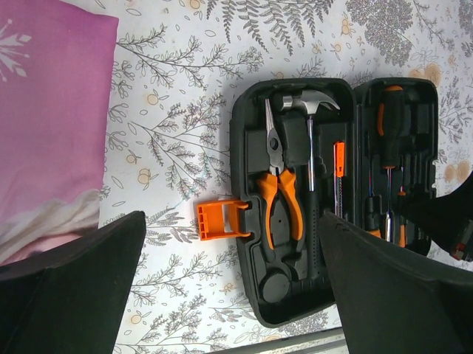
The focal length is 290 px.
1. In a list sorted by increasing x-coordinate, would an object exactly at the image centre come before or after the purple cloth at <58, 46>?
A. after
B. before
A. after
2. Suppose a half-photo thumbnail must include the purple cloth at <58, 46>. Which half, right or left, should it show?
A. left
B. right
A. left
